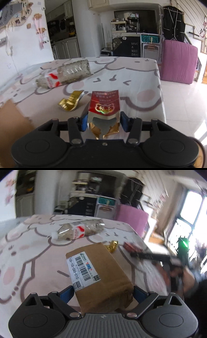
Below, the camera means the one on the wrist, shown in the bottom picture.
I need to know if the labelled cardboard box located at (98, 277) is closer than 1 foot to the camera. Yes
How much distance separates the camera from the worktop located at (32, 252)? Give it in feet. 0.8 feet
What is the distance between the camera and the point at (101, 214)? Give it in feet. 6.2 feet
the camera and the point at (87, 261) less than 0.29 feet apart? No
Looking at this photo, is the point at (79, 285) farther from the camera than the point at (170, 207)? No
